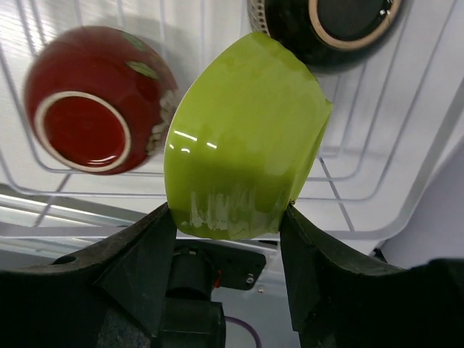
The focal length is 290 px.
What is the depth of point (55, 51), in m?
0.18
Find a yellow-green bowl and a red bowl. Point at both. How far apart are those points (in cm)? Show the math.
Yellow-green bowl: pixel (250, 121), depth ≈ 10.7 cm
Red bowl: pixel (102, 99), depth ≈ 17.8 cm
Difference across the image ≈ 9.4 cm
Depth difference = 17.8 - 10.7 = 7.1 cm
Total distance = √(difference across the image² + depth difference²) = √(9.4² + 7.1²) = 11.8 cm
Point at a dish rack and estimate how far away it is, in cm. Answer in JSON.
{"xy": [395, 127], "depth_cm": 29.8}
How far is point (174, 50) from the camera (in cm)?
24.7
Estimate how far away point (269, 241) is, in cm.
38.1
